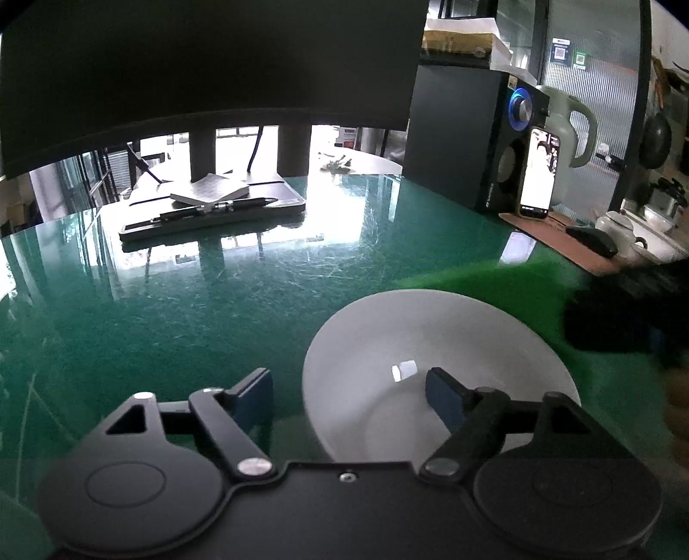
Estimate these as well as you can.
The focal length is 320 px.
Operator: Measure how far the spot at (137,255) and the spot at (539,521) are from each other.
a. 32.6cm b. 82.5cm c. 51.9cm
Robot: a. 32.6cm
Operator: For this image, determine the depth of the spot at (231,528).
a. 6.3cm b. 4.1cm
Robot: b. 4.1cm
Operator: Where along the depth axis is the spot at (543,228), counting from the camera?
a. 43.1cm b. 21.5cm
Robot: a. 43.1cm
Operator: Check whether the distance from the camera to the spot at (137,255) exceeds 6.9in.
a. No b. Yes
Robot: b. Yes
